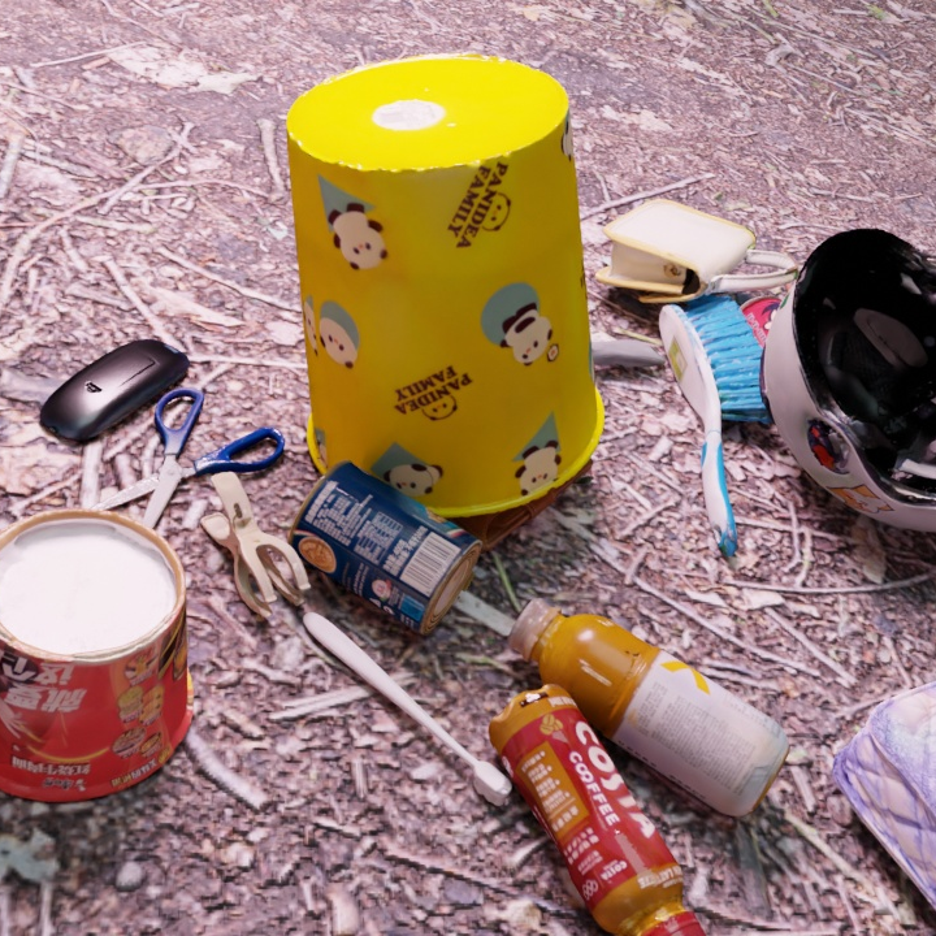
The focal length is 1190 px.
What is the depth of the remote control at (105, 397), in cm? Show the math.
Edge pixels: (45, 429), (176, 349)
Real size parallel to the image plane ≈ 11.4 cm
Apparent size = √((176 − 45)² + (429 − 349)²) = 153 px
Depth = focal length × real size ÷ apparent size = 1190 × 11.4 ÷ 153 = 88.7 cm
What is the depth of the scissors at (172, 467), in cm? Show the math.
Edge pixels: (181, 387), (110, 509)
Real size parallel to the image plane ≈ 10.1 cm
Apparent size = √((181 − 110)² + (509 − 387)²) = 141 px
Depth = focal length × real size ÷ apparent size = 1190 × 10.1 ÷ 141 = 85.2 cm
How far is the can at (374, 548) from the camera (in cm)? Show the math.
Edge pixels: (311, 491), (464, 589)
Real size parallel to the image plane ≈ 12.2 cm
Apparent size = √((464 − 311)² + (589 − 491)²) = 182 px
Depth = focal length × real size ÷ apparent size = 1190 × 12.2 ÷ 182 = 79.8 cm
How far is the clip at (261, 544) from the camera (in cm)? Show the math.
Edge pixels: (222, 472), (294, 605)
Real size parallel to the image plane ≈ 10.1 cm
Apparent size = √((294 − 222)² + (605 − 472)²) = 151 px
Depth = focal length × real size ÷ apparent size = 1190 × 10.1 ÷ 151 = 79.6 cm
